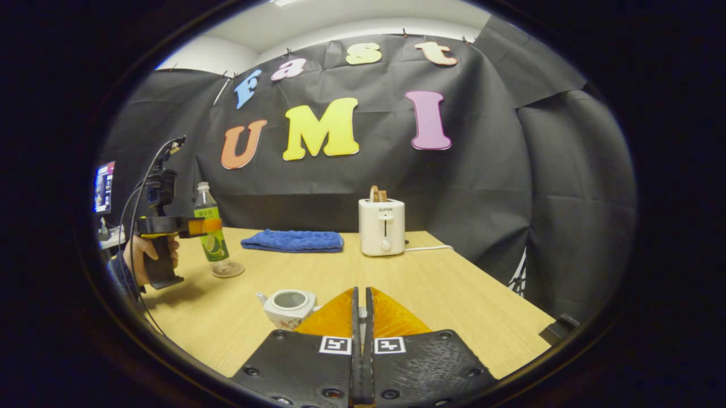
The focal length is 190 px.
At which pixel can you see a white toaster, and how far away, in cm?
(382, 226), 48.9 cm

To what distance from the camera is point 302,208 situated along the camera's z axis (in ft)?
2.406

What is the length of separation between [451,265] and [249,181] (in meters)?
0.899

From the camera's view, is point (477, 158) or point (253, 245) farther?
point (477, 158)

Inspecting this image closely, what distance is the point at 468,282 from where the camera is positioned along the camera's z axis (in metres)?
0.305

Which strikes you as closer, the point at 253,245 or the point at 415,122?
the point at 253,245

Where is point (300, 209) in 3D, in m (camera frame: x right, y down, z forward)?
(-0.267, 0.010, 0.735)

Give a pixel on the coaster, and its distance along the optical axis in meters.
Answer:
[228,270], 0.322 meters

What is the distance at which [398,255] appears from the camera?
1.667 ft

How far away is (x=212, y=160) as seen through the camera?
773mm

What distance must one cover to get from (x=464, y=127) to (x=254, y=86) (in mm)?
1297

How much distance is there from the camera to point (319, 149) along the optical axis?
2.371 feet

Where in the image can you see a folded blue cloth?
[293, 241]

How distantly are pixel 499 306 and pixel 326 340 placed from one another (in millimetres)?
297

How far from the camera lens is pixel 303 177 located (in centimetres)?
72.6

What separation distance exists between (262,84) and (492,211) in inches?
59.15

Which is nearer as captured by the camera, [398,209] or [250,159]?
[398,209]

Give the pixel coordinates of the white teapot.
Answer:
(288, 306)

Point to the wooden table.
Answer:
(442, 294)

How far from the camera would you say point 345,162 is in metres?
0.716

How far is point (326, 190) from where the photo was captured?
2.364 ft

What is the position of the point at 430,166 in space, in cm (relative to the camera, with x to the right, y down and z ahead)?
(26.1, -18.7, 67.3)
